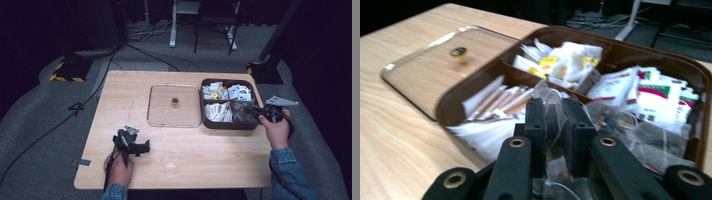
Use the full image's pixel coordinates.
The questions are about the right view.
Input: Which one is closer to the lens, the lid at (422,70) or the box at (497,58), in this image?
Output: The box
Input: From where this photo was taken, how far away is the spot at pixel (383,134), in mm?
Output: 261 millimetres
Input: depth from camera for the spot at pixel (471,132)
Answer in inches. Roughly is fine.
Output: 8 inches
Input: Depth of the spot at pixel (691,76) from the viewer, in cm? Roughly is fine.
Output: 24 centimetres
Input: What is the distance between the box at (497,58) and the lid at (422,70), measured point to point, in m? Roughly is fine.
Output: 0.20 metres
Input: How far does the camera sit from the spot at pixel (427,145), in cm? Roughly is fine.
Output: 24 centimetres
